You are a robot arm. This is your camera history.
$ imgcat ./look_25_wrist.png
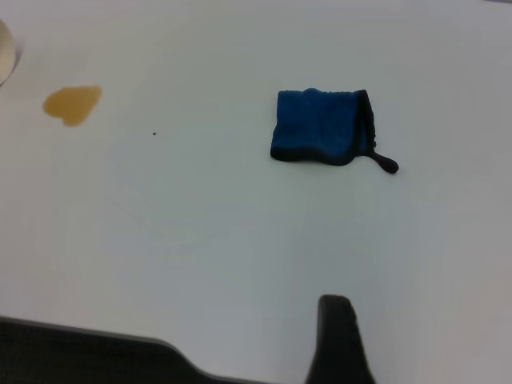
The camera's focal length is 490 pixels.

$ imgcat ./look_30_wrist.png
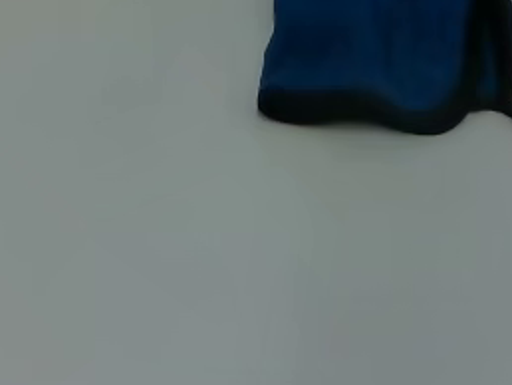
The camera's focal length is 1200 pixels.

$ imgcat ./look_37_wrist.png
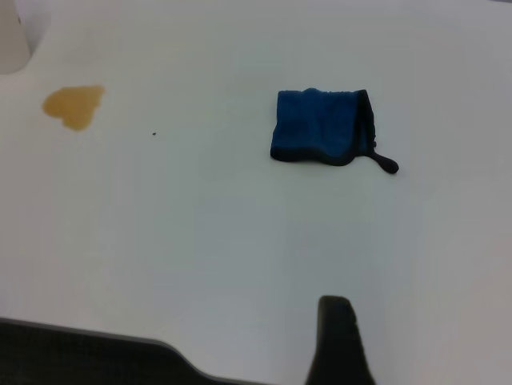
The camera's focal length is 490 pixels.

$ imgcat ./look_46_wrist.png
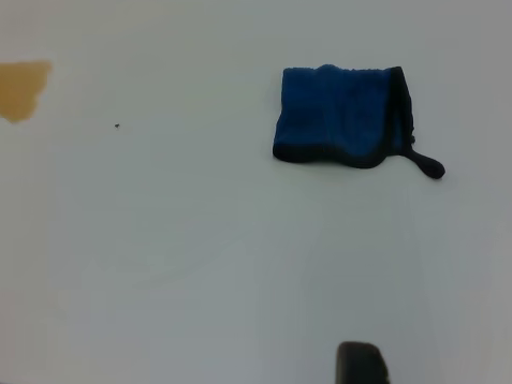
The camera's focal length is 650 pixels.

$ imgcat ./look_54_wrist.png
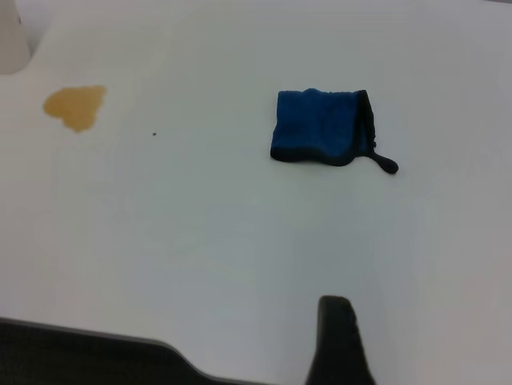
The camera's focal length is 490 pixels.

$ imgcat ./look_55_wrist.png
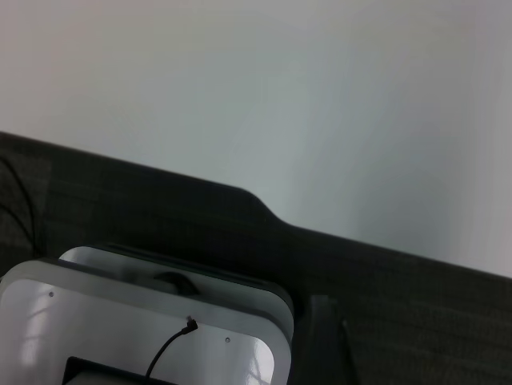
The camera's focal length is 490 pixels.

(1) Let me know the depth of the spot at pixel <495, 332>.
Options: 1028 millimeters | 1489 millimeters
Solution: 1028 millimeters
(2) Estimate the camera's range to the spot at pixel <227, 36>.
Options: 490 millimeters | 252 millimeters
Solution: 490 millimeters
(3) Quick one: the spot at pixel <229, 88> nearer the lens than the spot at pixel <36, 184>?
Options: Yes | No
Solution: Yes
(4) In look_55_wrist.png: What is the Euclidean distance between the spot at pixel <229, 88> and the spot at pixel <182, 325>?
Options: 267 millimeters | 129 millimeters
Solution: 267 millimeters
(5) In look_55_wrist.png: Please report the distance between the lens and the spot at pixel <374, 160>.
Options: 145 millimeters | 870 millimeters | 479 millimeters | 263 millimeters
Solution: 479 millimeters
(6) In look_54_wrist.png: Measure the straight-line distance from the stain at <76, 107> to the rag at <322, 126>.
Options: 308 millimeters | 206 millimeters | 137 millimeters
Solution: 308 millimeters
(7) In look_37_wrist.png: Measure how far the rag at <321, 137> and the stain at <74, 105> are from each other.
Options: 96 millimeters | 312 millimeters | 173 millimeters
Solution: 312 millimeters
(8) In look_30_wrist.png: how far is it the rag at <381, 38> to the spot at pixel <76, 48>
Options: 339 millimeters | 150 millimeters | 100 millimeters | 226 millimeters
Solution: 150 millimeters
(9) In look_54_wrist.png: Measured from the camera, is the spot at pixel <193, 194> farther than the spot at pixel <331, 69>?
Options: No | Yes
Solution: No
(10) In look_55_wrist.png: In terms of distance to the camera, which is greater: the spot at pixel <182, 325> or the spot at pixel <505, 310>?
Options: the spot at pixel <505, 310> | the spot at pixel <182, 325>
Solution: the spot at pixel <505, 310>
